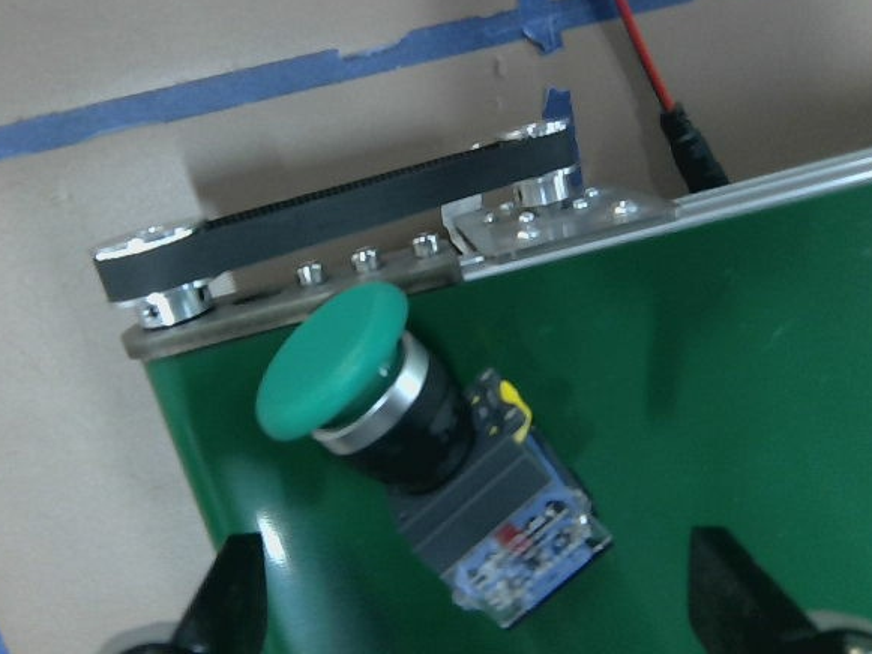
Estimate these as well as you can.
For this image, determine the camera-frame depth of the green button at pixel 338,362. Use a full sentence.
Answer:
The estimated depth of the green button at pixel 338,362 from the camera is 13.8cm.
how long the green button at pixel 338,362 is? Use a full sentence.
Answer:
Judging from the image, the green button at pixel 338,362 is about 4.0cm long.
